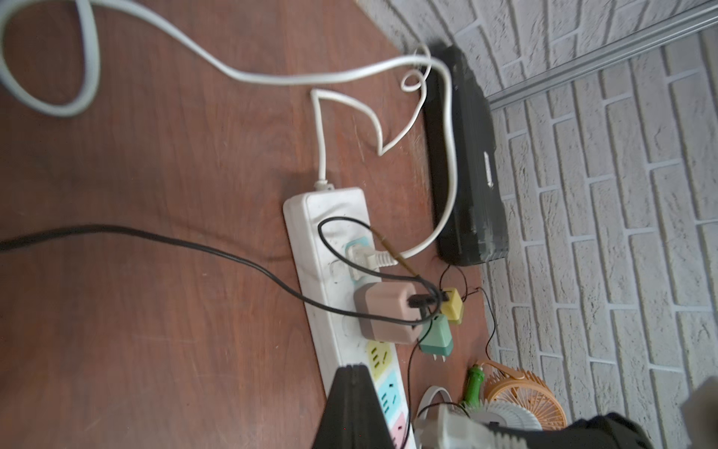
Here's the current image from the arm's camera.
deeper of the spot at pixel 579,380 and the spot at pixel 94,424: The spot at pixel 579,380.
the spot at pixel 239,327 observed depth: 0.164 metres.
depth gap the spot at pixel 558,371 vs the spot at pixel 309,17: 0.404 metres.
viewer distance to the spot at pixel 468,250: 0.424 metres.
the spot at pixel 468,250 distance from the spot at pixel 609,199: 0.431 metres.
